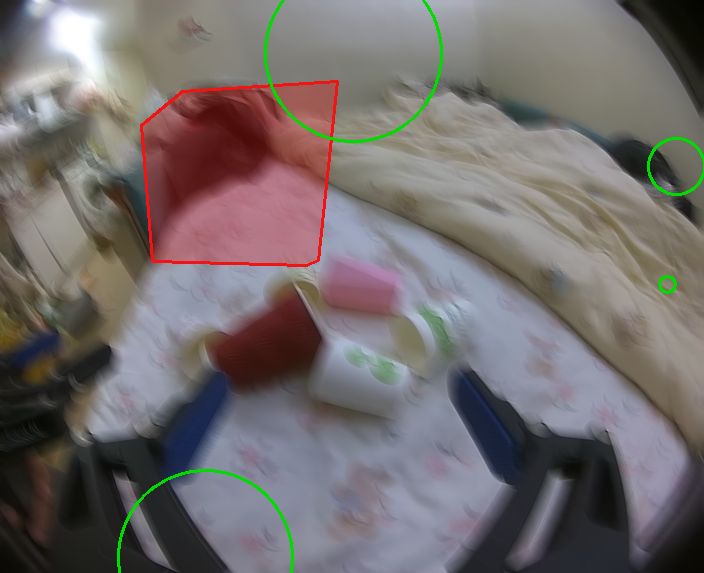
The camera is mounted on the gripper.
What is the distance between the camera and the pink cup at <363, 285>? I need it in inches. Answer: Its depth is about 13.1 in.
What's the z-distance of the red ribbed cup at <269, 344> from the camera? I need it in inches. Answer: 10.1 in.
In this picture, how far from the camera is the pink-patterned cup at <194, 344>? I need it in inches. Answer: Depth: 10.4 in.
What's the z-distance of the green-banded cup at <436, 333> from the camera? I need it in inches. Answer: Roughly 9.9 in from the viewpoint.
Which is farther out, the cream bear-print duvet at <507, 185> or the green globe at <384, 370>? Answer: The cream bear-print duvet, it's more distant.
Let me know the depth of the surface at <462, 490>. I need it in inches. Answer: Estimated at 7.2 in.
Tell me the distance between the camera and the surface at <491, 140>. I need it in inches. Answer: Somewhere near 25.8 in.
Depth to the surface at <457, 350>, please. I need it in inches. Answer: 10.7 in or so.
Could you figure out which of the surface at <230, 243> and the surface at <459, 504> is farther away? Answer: The surface at <230, 243>, by depth.
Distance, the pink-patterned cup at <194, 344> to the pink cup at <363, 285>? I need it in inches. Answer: It comes to 8.3 in.
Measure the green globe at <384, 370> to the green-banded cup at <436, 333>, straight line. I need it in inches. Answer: Roughly 2.5 in in a straight line.
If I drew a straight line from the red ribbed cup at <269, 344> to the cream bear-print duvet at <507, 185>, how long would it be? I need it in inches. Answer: ~20.6 in
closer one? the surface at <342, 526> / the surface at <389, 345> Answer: Looks like the surface at <342, 526>.
